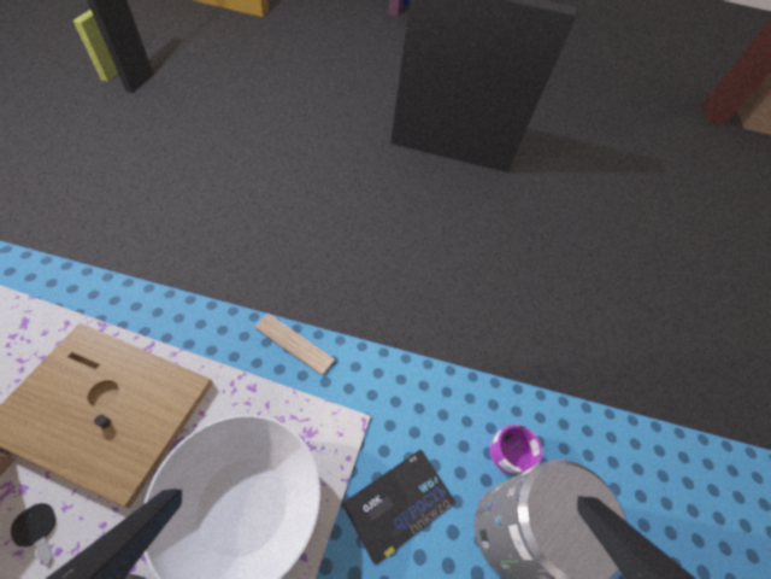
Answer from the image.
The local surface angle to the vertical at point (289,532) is 51 degrees.
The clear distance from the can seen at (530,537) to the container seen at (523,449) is 0.007 metres.
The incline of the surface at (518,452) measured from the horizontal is 0 degrees.
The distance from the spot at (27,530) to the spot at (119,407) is 0.102 metres.
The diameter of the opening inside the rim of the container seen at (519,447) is 0.036 metres.
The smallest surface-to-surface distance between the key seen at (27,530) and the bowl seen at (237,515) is 0.081 metres.
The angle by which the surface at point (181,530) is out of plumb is 51 degrees.
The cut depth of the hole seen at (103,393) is 0.008 metres.
